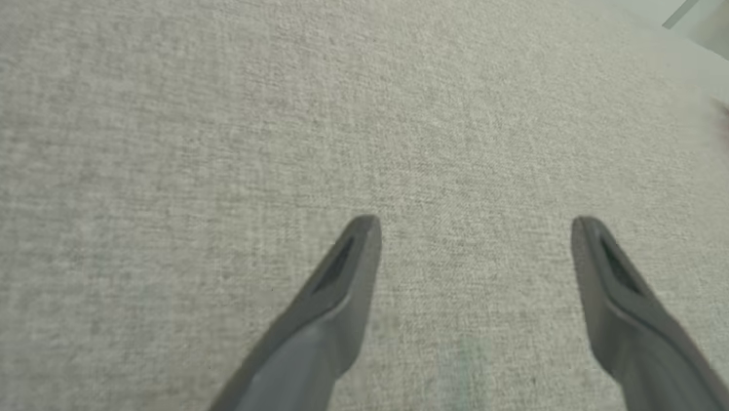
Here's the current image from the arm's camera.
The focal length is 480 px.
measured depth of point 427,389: 5 inches
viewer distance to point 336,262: 4 inches
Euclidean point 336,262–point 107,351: 2 inches
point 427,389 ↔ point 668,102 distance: 10 inches
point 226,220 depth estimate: 5 inches
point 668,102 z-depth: 11 inches
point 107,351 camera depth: 4 inches
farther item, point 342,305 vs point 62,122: point 62,122
